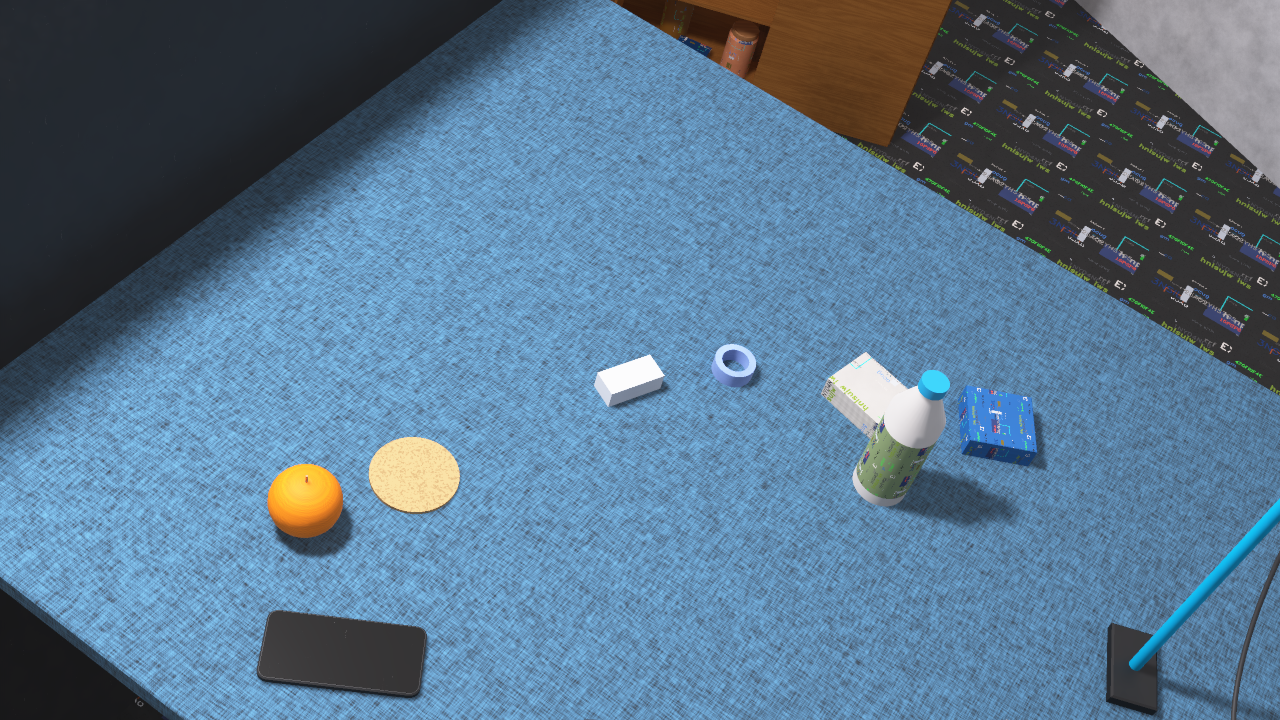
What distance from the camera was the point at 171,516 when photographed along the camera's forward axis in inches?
60.61

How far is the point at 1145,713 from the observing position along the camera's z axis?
5.297ft

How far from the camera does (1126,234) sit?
11.565 feet

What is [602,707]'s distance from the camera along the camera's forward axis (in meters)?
1.501

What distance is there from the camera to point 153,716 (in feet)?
7.829

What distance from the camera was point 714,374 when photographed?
178.6cm

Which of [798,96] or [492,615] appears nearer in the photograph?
[492,615]

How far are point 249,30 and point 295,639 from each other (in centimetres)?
64.5

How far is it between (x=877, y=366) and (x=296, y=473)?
0.682 meters

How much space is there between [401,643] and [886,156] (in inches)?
90.80

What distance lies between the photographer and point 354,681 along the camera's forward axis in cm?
145.9

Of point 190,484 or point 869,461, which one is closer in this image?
point 190,484

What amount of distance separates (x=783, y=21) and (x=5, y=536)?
88.84 inches

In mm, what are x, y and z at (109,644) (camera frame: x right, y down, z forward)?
(-492, 264, 1444)

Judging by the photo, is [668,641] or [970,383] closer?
[668,641]

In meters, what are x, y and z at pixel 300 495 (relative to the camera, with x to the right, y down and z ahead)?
(-0.329, 0.131, 1.507)

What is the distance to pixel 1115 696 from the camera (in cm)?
160.6
